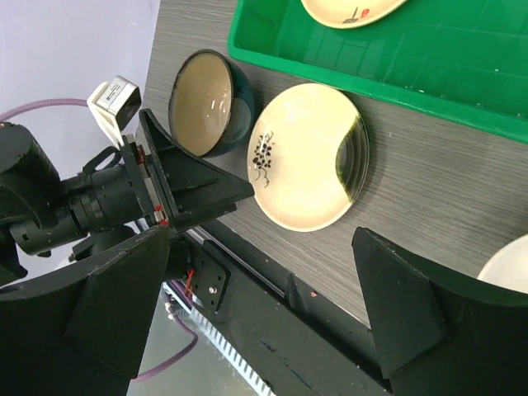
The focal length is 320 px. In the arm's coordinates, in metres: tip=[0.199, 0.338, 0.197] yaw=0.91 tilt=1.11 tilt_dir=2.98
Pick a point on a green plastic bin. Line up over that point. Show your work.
Green plastic bin: at (448, 59)
Spot straight below the gripper: (406, 225)
Error right in the image ≈ 0.037 m
Error up in the image ≈ 0.132 m
Image right, in the arm's axes = (cos(yaw), sin(yaw)) = (cos(0.91), sin(0.91)) = (0.614, 0.790)
Image up, in the arm's axes = (-sin(yaw), cos(yaw)) = (-0.790, 0.614)
Move = error right · image right + error up · image up = 0.037 · (0.614, 0.790) + 0.132 · (-0.790, 0.614) = (-0.082, 0.110) m
Target = tip + move = (0.199, 0.338) + (-0.082, 0.110) = (0.117, 0.448) m
Length of the move = √((-0.082)² + 0.110²) = 0.137 m
Lined up to begin with (within 0.02 m)? 0.137 ≥ 0.02, so no
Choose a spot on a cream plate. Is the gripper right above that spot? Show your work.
Cream plate: at (340, 14)
Spot straight below the gripper: (406, 225)
Error right in the image ≈ -0.051 m
Error up in the image ≈ 0.198 m
Image right, in the arm's axes = (cos(yaw), sin(yaw)) = (cos(0.91), sin(0.91)) = (0.614, 0.790)
Image up, in the arm's axes = (-sin(yaw), cos(yaw)) = (-0.790, 0.614)
Move = error right · image right + error up · image up = -0.051 · (0.614, 0.790) + 0.198 · (-0.790, 0.614) = (-0.188, 0.081) m
Target = tip + move = (0.199, 0.338) + (-0.188, 0.081) = (0.011, 0.419) m
Length of the move = √((-0.188)² + 0.081²) = 0.205 m
Lined up (within 0.02 m)? 0.205 ≥ 0.02, so no
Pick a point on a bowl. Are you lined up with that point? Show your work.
Bowl: at (211, 103)
Spot straight below the gripper: (406, 225)
Error right in the image ≈ -0.192 m
Error up in the image ≈ 0.132 m
Image right, in the arm's axes = (cos(yaw), sin(yaw)) = (cos(0.91), sin(0.91)) = (0.614, 0.790)
Image up, in the arm's axes = (-sin(yaw), cos(yaw)) = (-0.790, 0.614)
Move = error right · image right + error up · image up = -0.192 · (0.614, 0.790) + 0.132 · (-0.790, 0.614) = (-0.222, -0.071) m
Target = tip + move = (0.199, 0.338) + (-0.222, -0.071) = (-0.023, 0.267) m
Length of the move = √((-0.222)² + (-0.071)²) = 0.233 m
Lined up (within 0.02 m)? 0.233 ≥ 0.02, so no
